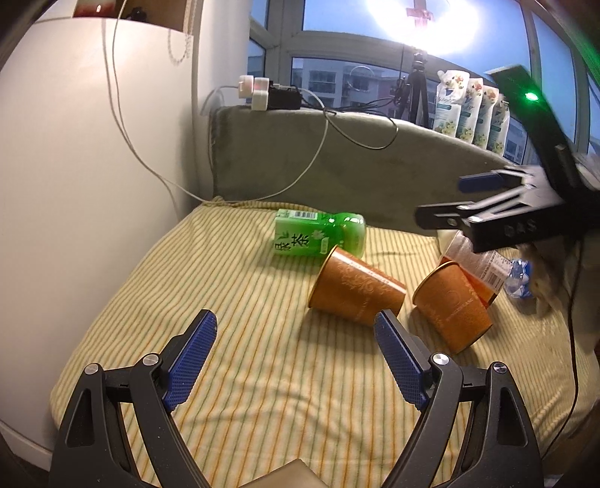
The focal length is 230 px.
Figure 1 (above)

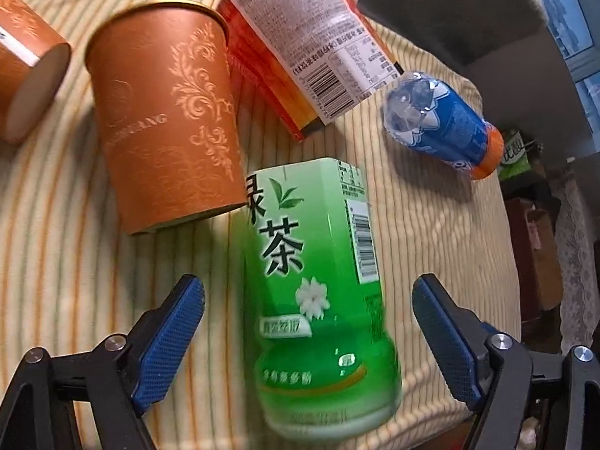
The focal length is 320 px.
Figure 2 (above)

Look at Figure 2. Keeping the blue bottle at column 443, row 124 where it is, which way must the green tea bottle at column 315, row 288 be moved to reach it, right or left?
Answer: right
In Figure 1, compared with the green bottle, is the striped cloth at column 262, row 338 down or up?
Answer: down
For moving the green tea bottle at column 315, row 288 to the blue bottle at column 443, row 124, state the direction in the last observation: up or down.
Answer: up
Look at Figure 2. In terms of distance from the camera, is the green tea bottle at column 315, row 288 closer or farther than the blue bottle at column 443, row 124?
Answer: closer
